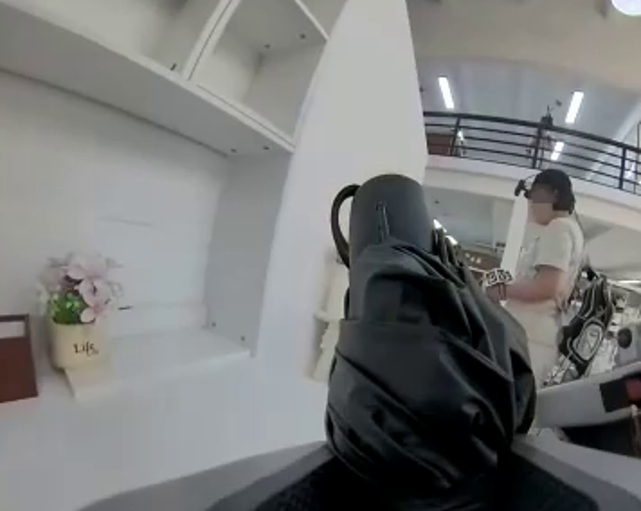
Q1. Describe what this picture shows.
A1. A black object with a smooth rounded end and a wrist loop, wrapped in folded fabric, is held up in front of white shelving, with a potted flower on the left and a person in a cap in the background.

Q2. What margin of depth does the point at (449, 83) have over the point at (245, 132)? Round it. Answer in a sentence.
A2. The distance from the camera to the point at (449, 83) exceeds that to the point at (245, 132) by 366 cm.

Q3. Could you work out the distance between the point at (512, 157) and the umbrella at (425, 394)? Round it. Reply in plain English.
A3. Straight-line distance, the point at (512, 157) to the umbrella at (425, 394): 446 cm.

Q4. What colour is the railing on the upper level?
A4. The railing is black.

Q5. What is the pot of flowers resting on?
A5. It is resting on a white shelf surface.

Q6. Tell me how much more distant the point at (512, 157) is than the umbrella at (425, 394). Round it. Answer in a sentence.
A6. Along the optical axis, the point at (512, 157) is offset behind the umbrella at (425, 394) by 320 cm.

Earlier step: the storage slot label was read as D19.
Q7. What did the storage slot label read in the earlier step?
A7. D19

